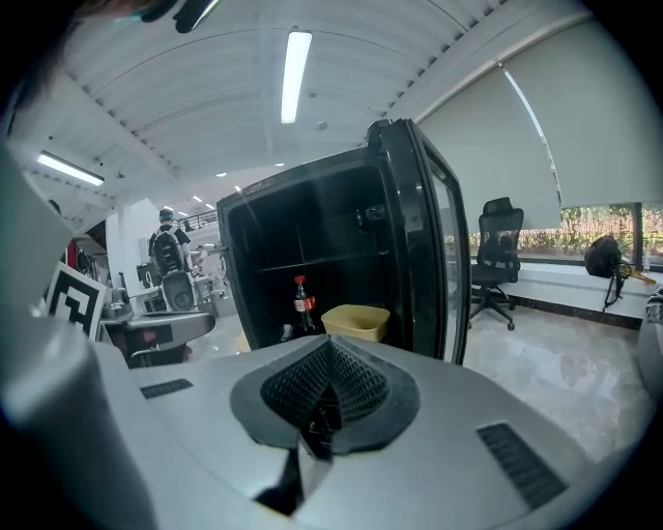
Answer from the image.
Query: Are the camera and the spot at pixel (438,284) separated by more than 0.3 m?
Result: no
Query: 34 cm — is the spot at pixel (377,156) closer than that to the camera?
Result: yes
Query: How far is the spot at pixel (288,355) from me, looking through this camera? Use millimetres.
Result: 74
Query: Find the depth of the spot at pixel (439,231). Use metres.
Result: 0.138
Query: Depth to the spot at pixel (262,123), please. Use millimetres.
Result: 1417
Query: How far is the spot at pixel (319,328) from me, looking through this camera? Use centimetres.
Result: 41.3
